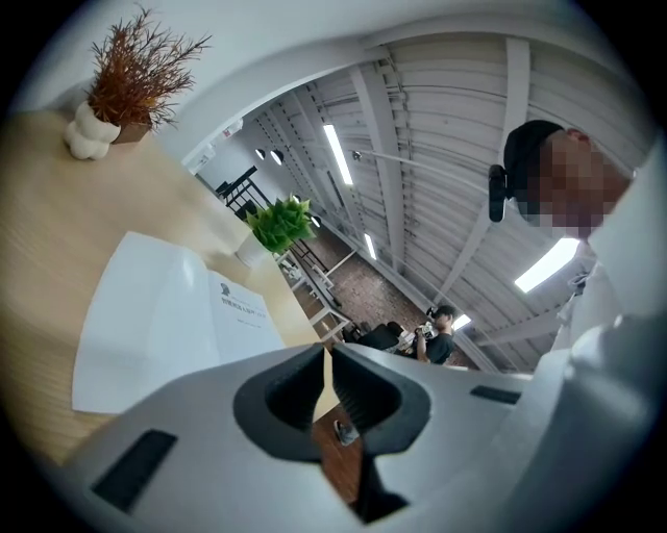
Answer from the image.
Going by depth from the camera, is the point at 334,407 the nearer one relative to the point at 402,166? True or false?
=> True
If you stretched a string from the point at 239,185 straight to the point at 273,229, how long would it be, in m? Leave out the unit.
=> 4.10
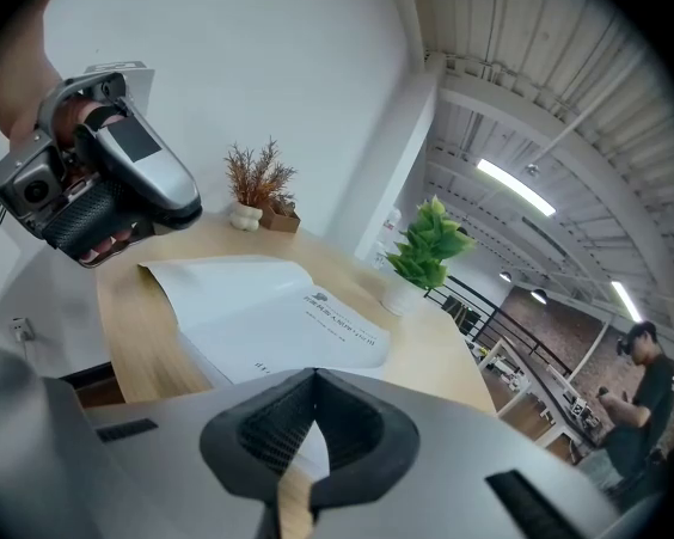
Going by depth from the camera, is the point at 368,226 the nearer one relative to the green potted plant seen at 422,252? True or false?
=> False
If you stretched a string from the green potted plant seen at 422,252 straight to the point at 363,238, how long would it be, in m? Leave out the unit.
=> 1.15
